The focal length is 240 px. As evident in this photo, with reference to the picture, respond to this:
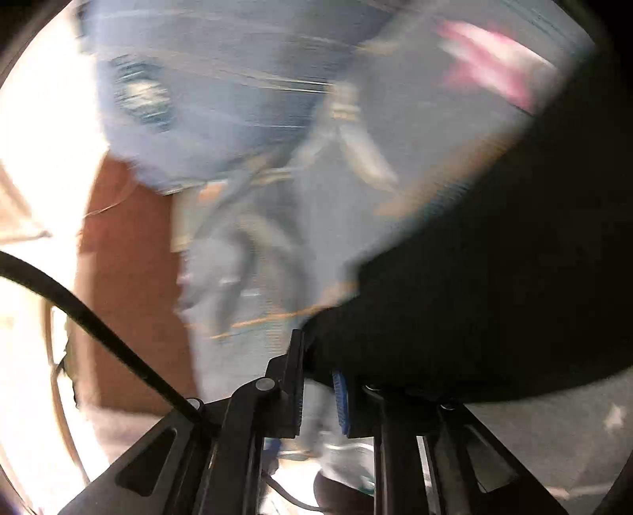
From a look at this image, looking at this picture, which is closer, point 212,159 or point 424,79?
point 424,79

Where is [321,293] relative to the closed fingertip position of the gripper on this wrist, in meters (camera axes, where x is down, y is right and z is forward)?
(-0.010, 0.008, 0.150)

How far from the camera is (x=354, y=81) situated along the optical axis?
0.661ft

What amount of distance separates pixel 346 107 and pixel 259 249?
215 millimetres

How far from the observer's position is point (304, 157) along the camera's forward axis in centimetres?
32.5

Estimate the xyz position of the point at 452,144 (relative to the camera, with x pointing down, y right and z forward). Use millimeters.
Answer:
(-74, 81, 111)

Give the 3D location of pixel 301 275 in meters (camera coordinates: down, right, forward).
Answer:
(0.007, -0.016, 0.326)

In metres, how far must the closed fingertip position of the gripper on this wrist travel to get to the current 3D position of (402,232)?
0.085

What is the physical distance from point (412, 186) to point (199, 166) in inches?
15.33

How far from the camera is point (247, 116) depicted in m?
0.281

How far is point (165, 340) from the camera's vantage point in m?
0.479

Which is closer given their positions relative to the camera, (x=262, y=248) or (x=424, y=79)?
(x=424, y=79)

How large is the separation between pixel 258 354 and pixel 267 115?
32.4 centimetres

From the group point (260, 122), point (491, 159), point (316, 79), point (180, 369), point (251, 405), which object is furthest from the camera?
point (180, 369)

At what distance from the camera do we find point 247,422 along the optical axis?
0.198 ft

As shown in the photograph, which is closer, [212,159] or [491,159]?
[491,159]

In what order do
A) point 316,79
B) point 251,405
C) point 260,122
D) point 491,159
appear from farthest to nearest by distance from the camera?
1. point 260,122
2. point 316,79
3. point 491,159
4. point 251,405

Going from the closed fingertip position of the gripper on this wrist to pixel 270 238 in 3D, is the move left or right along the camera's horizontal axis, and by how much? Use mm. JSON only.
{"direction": "left", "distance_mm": 60}

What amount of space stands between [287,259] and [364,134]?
0.634 feet

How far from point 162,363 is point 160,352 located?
0.092 ft

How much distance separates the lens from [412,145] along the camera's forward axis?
140 millimetres

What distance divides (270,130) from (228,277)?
220mm

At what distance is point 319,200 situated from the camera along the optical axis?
0.913 ft

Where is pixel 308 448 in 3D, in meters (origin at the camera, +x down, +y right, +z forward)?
(0.245, -0.007, 0.272)

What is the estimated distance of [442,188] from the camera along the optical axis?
0.120 m

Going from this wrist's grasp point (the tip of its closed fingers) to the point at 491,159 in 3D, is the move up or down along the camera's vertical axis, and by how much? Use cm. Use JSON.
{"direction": "up", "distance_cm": 9.3}

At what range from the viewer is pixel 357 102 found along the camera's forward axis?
0.191 meters
